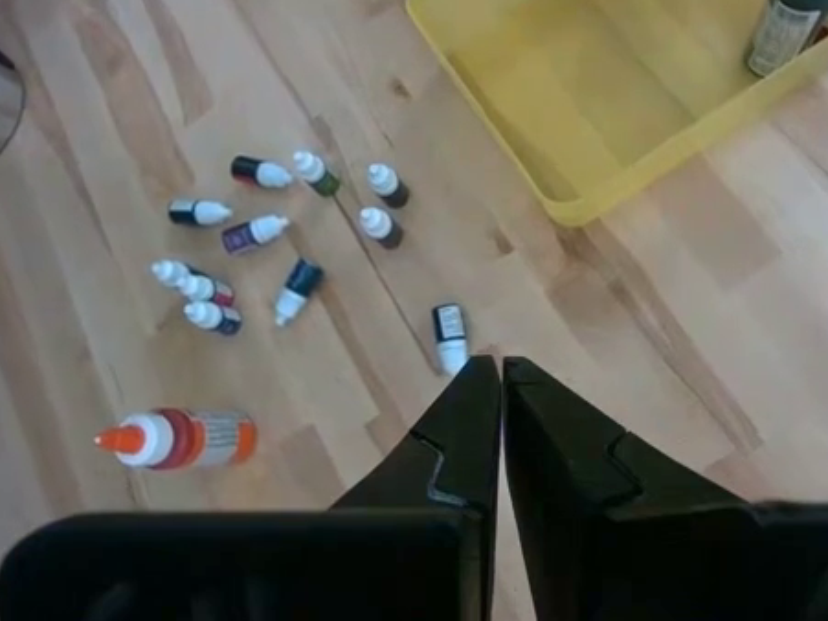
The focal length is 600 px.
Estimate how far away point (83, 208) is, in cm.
48.6
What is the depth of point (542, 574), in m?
0.084
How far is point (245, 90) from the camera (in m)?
0.476
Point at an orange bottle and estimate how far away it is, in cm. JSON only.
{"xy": [167, 438], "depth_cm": 32.5}
